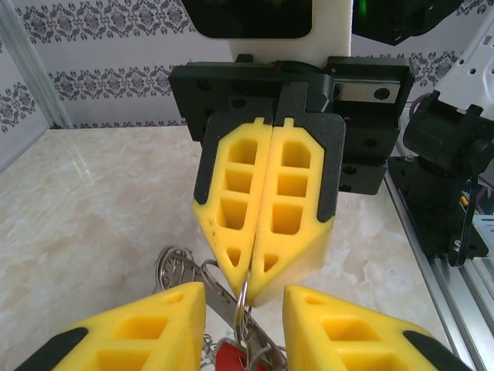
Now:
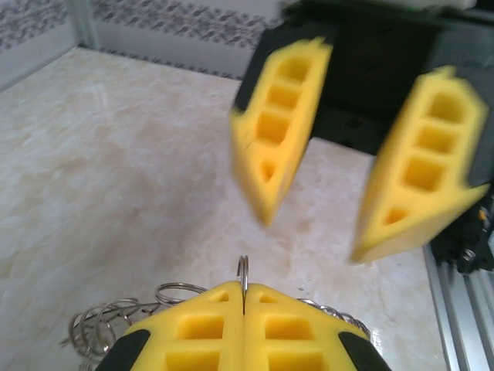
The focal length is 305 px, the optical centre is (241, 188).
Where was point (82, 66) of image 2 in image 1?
[57, 146]
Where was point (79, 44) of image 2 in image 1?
[51, 126]
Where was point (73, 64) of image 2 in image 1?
[48, 146]
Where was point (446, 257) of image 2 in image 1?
[437, 253]
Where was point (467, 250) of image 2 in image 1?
[455, 241]
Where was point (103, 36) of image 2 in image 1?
[73, 113]
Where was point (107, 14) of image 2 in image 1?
[72, 93]
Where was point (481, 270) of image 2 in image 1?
[475, 259]
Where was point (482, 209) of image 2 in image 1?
[464, 194]
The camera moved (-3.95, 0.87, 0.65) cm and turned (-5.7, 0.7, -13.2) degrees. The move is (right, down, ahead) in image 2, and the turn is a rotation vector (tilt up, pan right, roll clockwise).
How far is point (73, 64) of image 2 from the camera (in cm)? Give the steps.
Match in image 1: (48, 146)
Lens distortion: small
Without the rotation = (48, 146) rotated by (5.7, -0.7, 13.2) degrees = (56, 69)
Shift in x = 56 - 73 = -17 px
Pixels from centre = 56 - 241 = -185 px
Depth = (focal length · move right - pixels from centre · move ahead) / shift = (305 · (-3.95) - (-185) · 0.65) / (-17) = (-1204.75 - (-120.25)) / (-17) = -1084.5 / (-17) = 63.8 cm
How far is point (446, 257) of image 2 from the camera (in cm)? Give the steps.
Match in image 1: (437, 253)
Lens distortion: small
Without the rotation = (437, 253) rotated by (5.7, -0.7, 13.2) degrees = (411, 263)
Shift in x = 411 - 446 = -35 px
Pixels from centre = 411 - 241 = 170 px
Depth = (focal length · move right - pixels from centre · move ahead) / shift = (305 · (-3.95) - 170 · 0.65) / (-35) = (-1204.75 - 110.5) / (-35) = -1315.25 / (-35) = 37.6 cm
